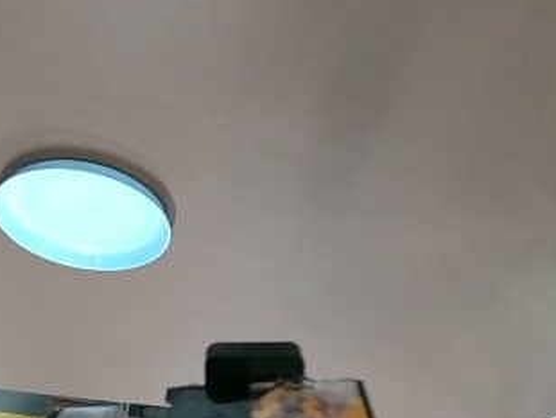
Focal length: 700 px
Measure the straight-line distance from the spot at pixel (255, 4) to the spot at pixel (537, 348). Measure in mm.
Straight line: 681 mm.
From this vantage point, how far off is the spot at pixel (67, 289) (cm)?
87.1 cm, roughly.
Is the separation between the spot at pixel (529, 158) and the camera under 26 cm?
No
